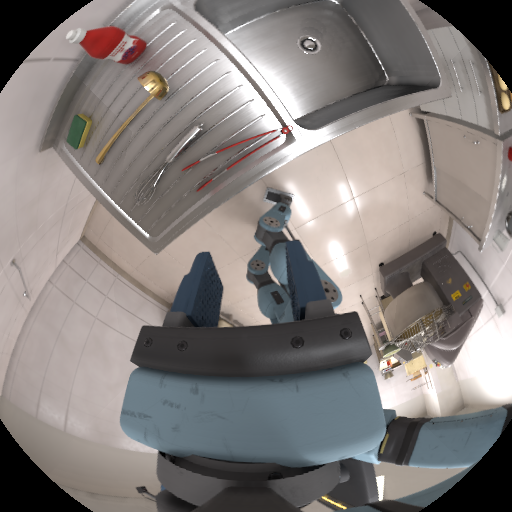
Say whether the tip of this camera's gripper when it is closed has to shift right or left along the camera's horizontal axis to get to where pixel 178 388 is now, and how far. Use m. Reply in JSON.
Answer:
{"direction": "left", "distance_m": 0.023}

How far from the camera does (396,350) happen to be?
1.683 meters

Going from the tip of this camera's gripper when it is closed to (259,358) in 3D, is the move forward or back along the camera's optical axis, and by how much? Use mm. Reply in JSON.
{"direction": "back", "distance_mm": 77}

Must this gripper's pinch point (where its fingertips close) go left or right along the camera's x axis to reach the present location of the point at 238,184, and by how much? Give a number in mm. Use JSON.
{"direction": "left", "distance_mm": 41}

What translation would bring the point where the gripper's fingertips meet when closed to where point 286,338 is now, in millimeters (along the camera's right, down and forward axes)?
(14, 21, -72)

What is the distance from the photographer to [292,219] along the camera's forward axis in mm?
1531

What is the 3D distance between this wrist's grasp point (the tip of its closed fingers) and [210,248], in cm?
165.9

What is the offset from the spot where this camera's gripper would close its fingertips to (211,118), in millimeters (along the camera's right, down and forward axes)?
(-98, -321, 195)

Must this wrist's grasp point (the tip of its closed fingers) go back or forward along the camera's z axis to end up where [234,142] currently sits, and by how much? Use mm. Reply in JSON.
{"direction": "forward", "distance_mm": 238}

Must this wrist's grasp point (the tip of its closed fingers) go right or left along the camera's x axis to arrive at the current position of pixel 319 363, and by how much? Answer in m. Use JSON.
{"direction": "right", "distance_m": 0.024}

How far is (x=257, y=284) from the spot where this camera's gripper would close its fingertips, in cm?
96.2

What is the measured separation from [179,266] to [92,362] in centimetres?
148.3

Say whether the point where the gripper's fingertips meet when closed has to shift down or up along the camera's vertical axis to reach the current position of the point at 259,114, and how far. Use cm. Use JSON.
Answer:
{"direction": "up", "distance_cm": 32.5}

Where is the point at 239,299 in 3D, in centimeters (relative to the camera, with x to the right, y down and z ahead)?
(-21.2, 55.9, 229.8)

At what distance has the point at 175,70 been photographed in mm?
229

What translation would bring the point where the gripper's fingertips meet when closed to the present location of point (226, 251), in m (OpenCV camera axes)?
(-0.283, -0.052, 1.628)

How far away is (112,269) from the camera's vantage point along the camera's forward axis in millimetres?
1787

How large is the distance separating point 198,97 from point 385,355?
273.2 cm

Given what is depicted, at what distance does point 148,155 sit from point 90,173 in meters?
0.241

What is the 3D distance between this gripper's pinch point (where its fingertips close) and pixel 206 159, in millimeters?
378
